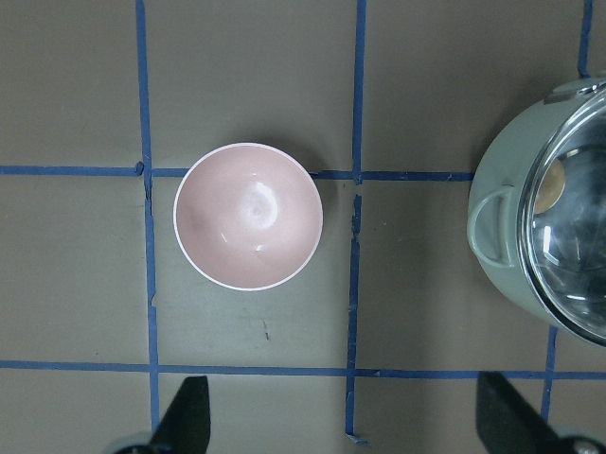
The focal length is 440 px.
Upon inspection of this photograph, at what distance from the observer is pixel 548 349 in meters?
0.526

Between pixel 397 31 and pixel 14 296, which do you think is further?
pixel 14 296

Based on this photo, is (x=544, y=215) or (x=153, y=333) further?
(x=153, y=333)

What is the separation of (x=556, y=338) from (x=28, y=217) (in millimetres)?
638

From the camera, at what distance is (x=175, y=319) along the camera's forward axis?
526mm

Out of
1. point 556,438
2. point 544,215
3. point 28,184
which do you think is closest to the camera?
point 556,438

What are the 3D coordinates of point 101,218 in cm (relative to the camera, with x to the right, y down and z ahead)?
(-23.6, -1.1, 50.9)

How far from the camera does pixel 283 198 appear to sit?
1.614 feet

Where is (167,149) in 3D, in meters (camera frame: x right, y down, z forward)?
(-0.157, -0.089, 0.497)

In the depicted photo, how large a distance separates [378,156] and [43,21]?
397mm

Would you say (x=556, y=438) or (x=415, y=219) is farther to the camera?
(x=415, y=219)

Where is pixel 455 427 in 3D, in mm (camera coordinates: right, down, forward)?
(186, 245, 541)

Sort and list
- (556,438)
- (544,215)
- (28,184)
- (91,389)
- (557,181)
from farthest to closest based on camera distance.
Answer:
(91,389) > (28,184) > (544,215) > (557,181) > (556,438)

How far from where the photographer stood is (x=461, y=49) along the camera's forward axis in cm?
47.7

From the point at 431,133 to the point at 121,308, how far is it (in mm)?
415

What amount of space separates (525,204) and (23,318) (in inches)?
22.19

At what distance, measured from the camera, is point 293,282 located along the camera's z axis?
51.8cm

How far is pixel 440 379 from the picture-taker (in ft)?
1.748

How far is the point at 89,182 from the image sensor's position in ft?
1.650

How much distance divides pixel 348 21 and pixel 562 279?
36.0 cm

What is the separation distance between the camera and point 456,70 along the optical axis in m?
0.481

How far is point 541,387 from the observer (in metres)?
0.533

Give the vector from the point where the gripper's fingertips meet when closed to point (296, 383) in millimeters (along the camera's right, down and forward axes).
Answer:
(-23, 132, 375)

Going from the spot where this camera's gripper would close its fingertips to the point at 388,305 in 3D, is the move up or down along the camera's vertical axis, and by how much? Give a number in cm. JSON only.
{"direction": "down", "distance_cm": 3.4}

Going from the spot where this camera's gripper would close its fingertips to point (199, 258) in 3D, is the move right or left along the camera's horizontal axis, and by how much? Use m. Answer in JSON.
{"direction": "left", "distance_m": 0.121}

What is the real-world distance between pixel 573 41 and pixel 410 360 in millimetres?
403

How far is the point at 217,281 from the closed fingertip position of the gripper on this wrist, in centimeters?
30.1
